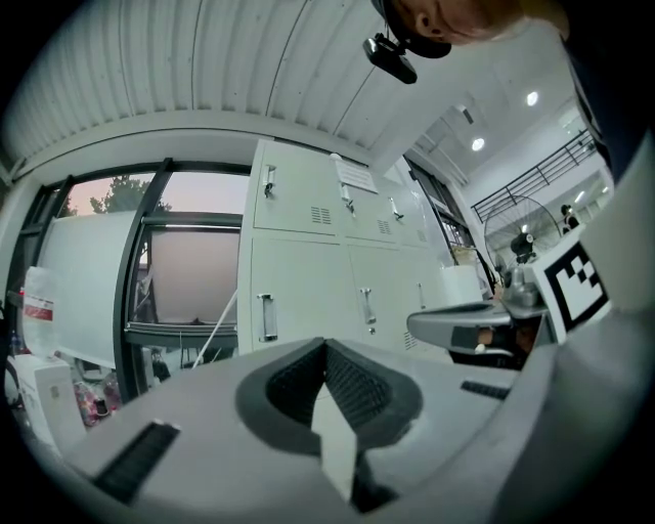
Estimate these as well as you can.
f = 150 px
* **camera-to-upright handle at pixel 267,317 distance:** 32.5cm
* **extra camera distance point 210,157 compared to point 219,323:** 50.0cm
* **point 280,129 depth:** 114.6cm
* **camera range to point 304,124:** 124.3cm
